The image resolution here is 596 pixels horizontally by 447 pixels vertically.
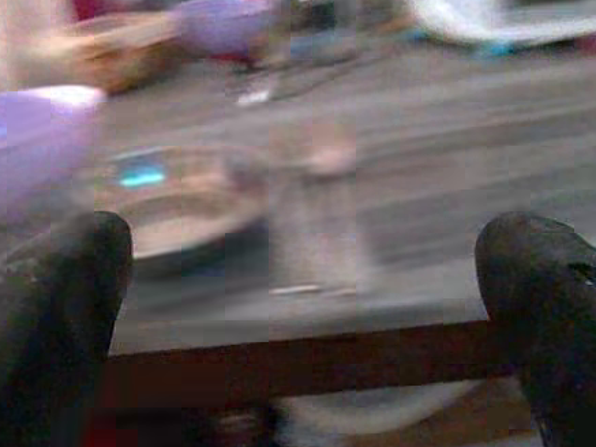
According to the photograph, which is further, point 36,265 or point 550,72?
point 550,72

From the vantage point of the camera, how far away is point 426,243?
0.936ft

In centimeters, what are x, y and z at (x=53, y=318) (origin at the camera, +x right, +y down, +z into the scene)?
(-3.0, 1.2, 6.6)

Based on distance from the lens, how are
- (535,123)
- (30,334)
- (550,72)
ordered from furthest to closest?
(550,72)
(535,123)
(30,334)

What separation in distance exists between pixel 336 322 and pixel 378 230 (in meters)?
0.071

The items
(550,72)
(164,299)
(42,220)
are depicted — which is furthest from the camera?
(550,72)

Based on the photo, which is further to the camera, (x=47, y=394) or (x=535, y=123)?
(x=535, y=123)

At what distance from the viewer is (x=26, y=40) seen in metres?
0.477

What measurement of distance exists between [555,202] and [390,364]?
0.134m

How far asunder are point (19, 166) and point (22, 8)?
0.777 ft

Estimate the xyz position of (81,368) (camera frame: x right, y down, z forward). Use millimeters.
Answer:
(-30, 20, 75)

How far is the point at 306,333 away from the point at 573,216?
154 millimetres

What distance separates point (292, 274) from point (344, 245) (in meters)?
0.034

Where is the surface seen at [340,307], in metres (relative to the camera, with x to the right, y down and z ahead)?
(0.019, 0.038, 0.252)

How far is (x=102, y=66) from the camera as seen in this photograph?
1.859ft

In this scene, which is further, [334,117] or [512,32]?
[512,32]

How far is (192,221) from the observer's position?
304mm

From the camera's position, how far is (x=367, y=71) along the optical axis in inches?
21.79

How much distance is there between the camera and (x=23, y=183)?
1.027 feet

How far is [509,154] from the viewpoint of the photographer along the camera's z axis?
359 millimetres

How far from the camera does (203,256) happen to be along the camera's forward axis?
0.277 m

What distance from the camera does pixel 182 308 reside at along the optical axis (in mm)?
262
